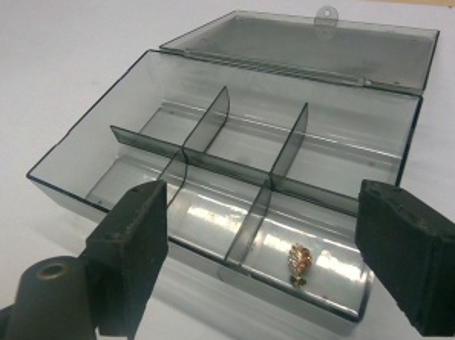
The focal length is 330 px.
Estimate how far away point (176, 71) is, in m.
0.24
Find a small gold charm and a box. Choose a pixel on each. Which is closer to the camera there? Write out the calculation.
Small gold charm: pixel (299, 261), depth: about 16.7 cm
Box: pixel (261, 115), depth: about 23.9 cm
Comparison: 16.7 < 23.9
Answer: small gold charm
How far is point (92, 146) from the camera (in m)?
0.22
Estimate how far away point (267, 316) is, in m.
0.16
